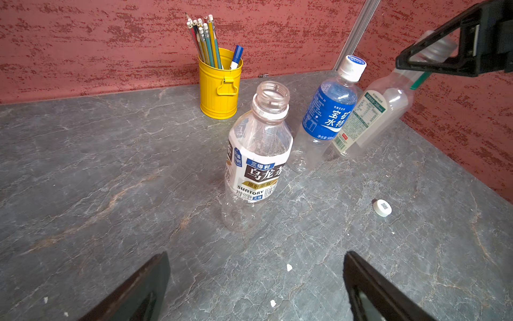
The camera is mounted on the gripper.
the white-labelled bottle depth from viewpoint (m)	0.158
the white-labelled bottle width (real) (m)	0.058
